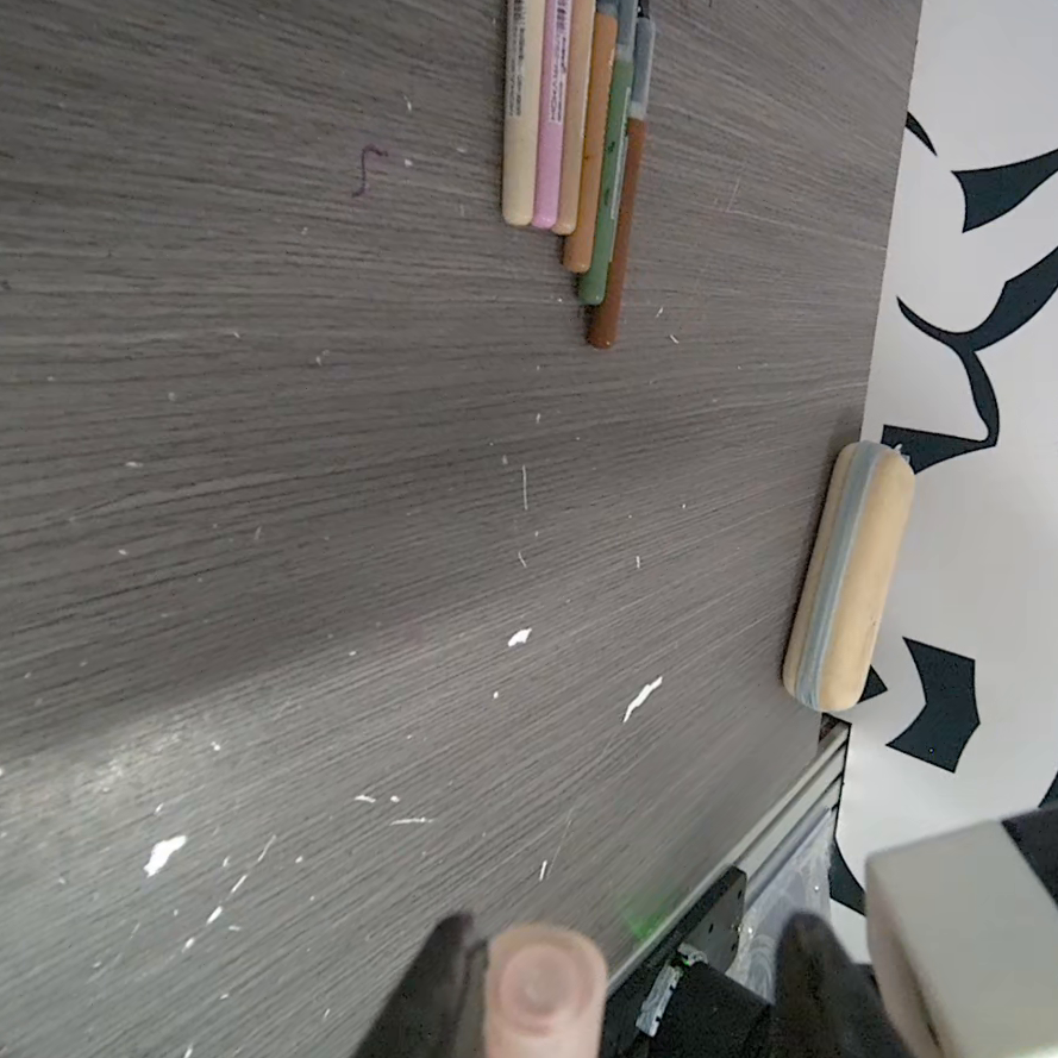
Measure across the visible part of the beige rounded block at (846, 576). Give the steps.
Actual size ≈ 6.0 cm
Opposite edges: (805, 566), (889, 588)
Apparent size = √((889 - 805)² + (588 - 566)²) = 87 px
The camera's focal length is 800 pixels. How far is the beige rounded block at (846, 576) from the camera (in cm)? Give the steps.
Distance from the camera = focal length · actual size / apparent size = 800 · 6.0 / 87 = 55.2 cm
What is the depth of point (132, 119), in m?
0.173
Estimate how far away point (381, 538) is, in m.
0.251
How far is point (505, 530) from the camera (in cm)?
29.8
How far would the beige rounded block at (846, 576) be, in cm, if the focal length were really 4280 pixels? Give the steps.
Distance from the camera = focal length · actual size / apparent size = 4280 · 6.0 / 87 = 295.2 cm
